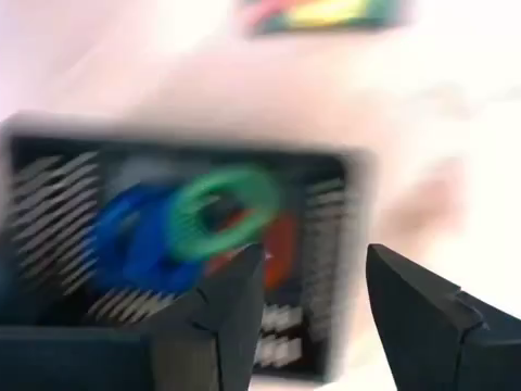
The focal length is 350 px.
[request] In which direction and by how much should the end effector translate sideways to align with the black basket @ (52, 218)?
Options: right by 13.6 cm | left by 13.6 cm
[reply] left by 13.6 cm
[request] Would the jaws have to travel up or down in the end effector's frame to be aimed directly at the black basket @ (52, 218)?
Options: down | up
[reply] down
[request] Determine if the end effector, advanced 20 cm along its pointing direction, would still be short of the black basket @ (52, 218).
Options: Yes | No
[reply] No
